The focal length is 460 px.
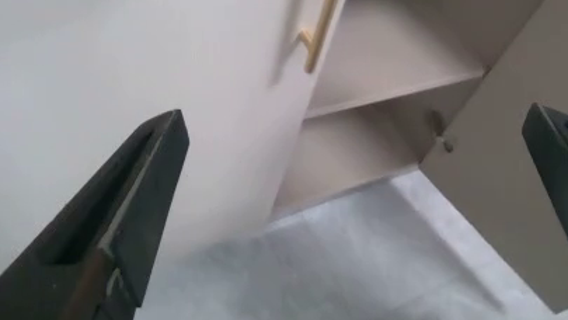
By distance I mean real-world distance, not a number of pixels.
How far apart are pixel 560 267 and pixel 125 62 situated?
737 mm

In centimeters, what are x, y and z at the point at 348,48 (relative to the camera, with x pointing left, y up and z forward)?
(-9.8, 17.0, 68.7)

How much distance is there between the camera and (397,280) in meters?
0.914

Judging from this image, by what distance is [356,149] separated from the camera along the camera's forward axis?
3.011 feet

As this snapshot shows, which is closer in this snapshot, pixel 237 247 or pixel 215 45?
pixel 215 45

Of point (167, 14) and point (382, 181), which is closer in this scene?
point (167, 14)

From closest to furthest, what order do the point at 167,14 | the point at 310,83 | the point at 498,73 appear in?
the point at 167,14 < the point at 310,83 < the point at 498,73

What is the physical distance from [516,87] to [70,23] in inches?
24.48

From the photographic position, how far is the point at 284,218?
3.068 ft

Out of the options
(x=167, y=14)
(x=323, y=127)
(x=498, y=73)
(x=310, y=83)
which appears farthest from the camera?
(x=323, y=127)

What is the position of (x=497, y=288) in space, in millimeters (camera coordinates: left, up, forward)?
(-453, -273, 946)

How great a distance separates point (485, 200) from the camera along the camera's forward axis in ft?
2.669

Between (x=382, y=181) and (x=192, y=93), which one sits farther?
(x=382, y=181)

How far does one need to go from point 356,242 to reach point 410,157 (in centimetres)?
20.6

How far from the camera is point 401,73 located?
0.681 metres

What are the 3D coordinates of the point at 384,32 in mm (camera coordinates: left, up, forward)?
(-165, 207, 730)

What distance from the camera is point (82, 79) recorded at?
352 mm

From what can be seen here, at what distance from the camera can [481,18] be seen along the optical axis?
70.4 cm

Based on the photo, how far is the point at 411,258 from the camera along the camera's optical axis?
3.096 feet

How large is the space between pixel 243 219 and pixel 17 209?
1.143ft

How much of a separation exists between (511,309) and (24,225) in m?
0.894

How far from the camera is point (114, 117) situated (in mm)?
406

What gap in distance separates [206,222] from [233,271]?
19.6 centimetres
